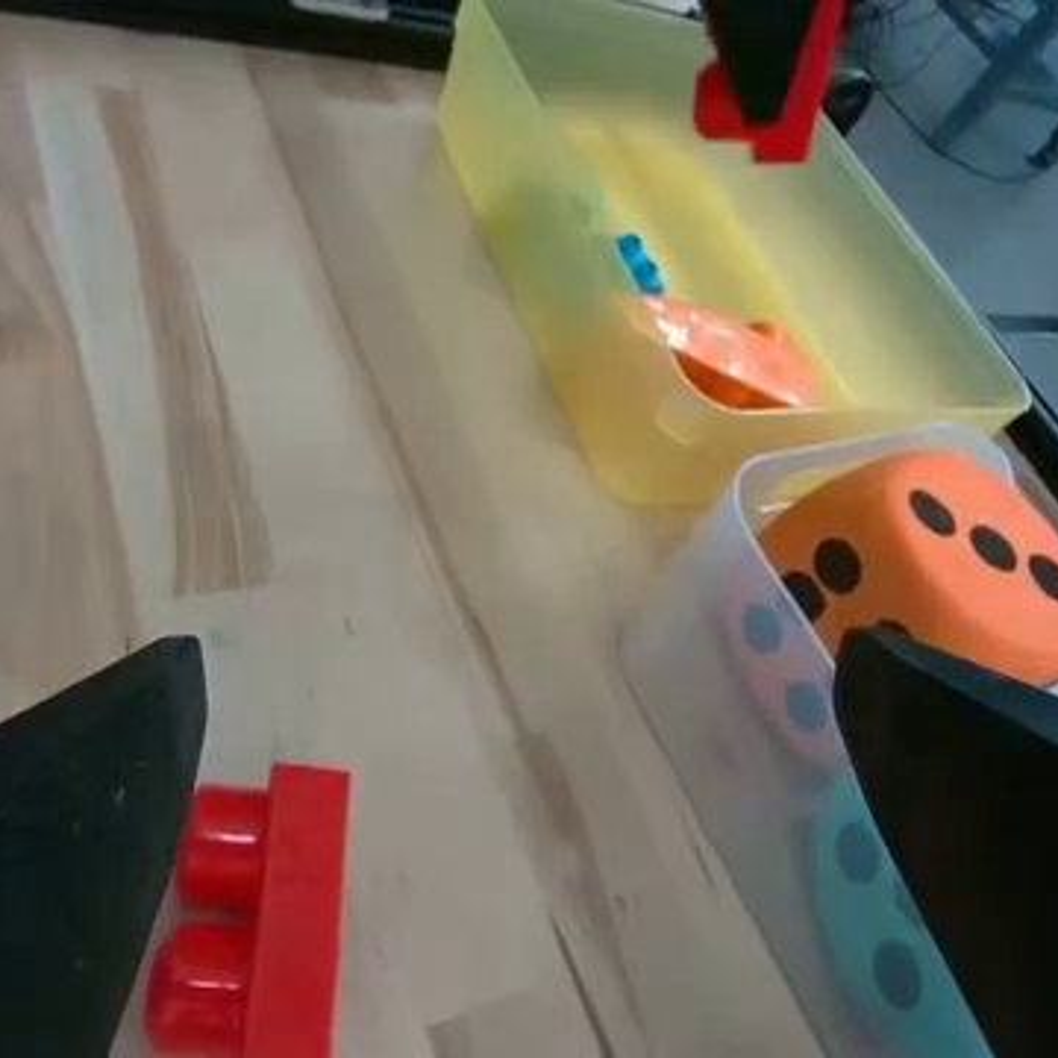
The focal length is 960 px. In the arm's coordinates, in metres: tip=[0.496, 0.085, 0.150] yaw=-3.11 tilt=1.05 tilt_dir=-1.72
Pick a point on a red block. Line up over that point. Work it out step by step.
Red block: at (254, 900)
Going straight down, the gripper lands at: (330, 953)
Error right in the image: about -0.017 m
Error up in the image: about 0.012 m
Image right, in the arm's axes = (cos(yaw), sin(yaw)) = (cos(-3.11), sin(-3.11)) = (-1.000, -0.032)
Image up, in the arm's axes = (-sin(yaw), cos(yaw)) = (0.032, -1.000)
Move = error right * image right + error up * image up = -0.017 * (-1.000, -0.032) + 0.012 * (0.032, -1.000) = (0.017, -0.011) m
Goal = tip + move = (0.496, 0.085) + (0.017, -0.011) = (0.513, 0.074) m
Distance to move = sqrt(0.017^2 + (-0.011)^2) = 0.02025 m
Lined up to begin with (within 0.02 m)? 0.02025 >= 0.02, so no
